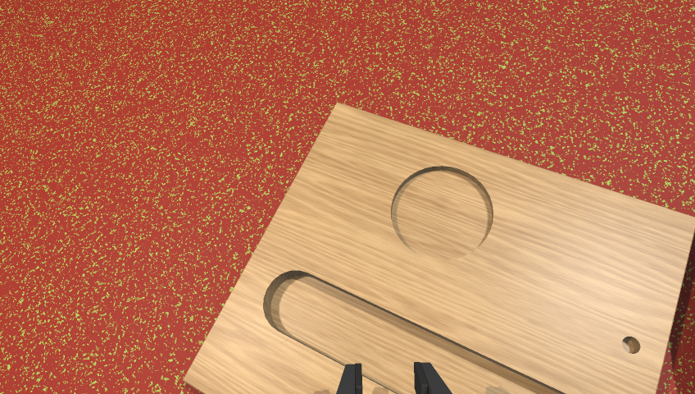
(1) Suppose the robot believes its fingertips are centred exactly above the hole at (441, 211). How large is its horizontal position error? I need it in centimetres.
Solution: 8
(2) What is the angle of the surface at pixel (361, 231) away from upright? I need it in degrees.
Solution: 90
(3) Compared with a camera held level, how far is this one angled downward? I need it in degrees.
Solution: 65
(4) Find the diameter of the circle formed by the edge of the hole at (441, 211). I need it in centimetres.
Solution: 5
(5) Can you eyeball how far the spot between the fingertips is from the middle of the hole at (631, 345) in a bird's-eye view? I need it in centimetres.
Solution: 10
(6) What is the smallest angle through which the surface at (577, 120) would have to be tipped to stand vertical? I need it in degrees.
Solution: 90
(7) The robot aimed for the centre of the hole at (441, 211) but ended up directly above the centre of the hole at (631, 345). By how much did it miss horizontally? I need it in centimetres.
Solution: 10
